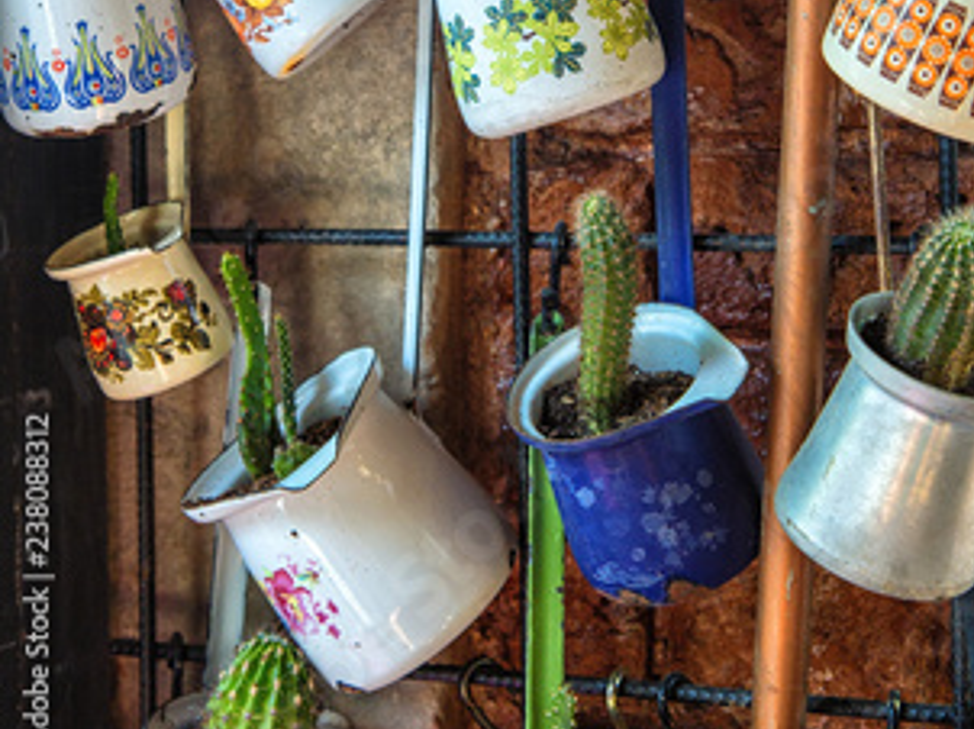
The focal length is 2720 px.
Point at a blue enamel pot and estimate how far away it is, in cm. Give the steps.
Location: (653, 466)
Endpoints: (640, 311), (672, 598)
Size in the image = √((672 − 640)² + (598 − 311)²) = 289 px
Actual size ≈ 10.1 cm
Distance = focal length × actual size / size in the image = 2720 × 10.1 / 289 = 95.1 cm
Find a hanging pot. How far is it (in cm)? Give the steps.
Location: (362, 533)
Endpoints: (298, 391), (430, 656)
Size in the image = √((430 − 298)² + (656 − 391)²) = 296 px
Actual size ≈ 10.8 cm
Distance = focal length × actual size / size in the image = 2720 × 10.8 / 296 = 99.2 cm
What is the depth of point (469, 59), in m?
0.980
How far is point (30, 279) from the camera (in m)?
1.100
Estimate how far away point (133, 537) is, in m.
1.140
